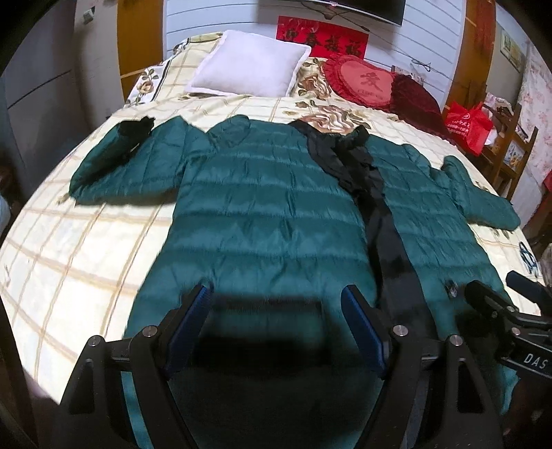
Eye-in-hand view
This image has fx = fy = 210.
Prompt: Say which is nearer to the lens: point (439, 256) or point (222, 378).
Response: Pretty sure it's point (222, 378).

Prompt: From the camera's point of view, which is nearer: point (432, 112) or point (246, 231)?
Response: It looks like point (246, 231) is nearer.

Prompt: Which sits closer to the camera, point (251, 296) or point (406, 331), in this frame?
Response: It's point (406, 331).

